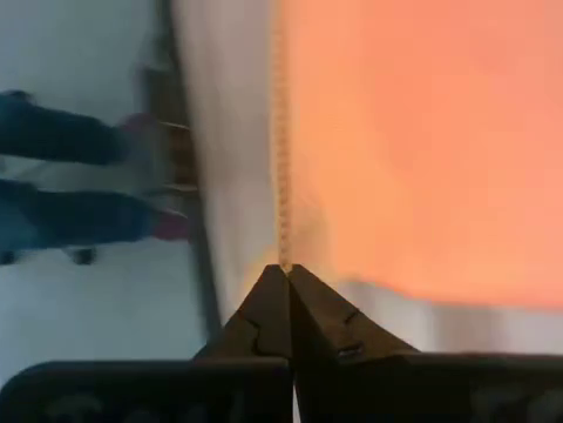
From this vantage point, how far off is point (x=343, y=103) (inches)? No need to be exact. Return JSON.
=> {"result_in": 10}
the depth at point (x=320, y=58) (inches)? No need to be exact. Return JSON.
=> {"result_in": 10}
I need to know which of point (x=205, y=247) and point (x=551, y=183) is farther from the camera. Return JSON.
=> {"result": "point (x=205, y=247)"}
